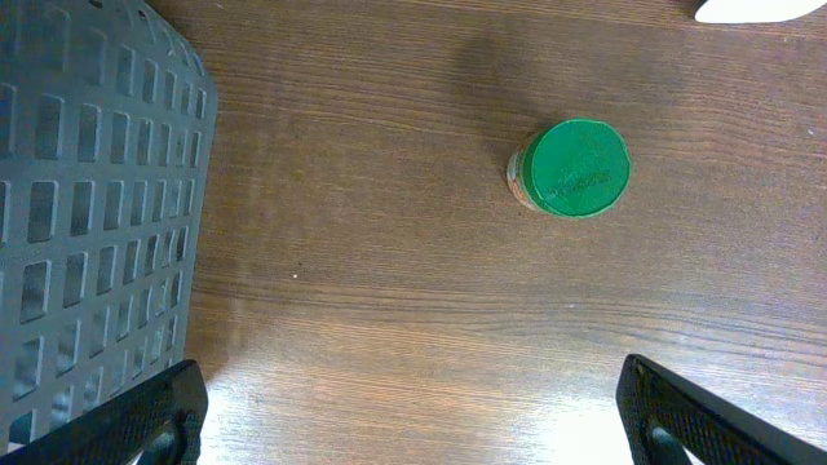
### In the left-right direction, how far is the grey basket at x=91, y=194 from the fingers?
left 16.8cm

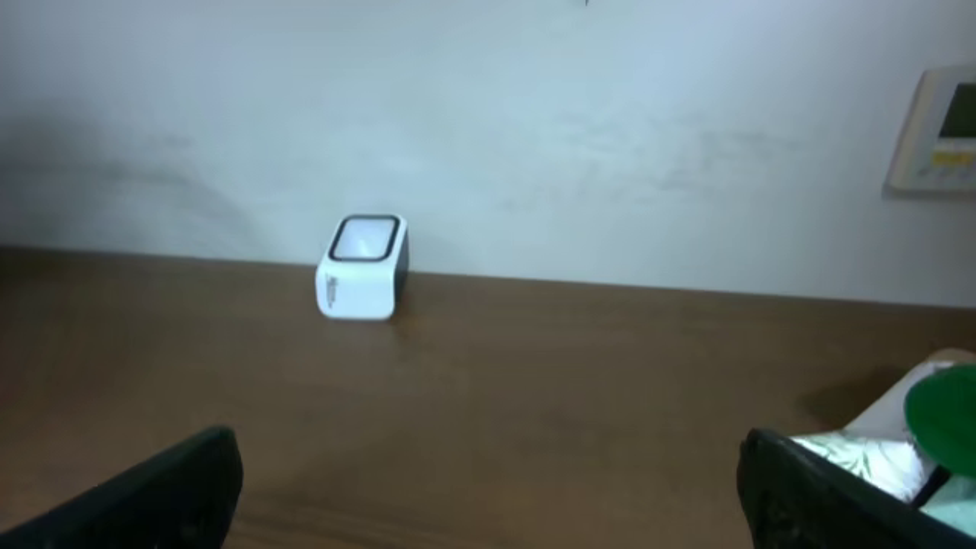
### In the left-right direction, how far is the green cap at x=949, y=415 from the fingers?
right 29.9cm

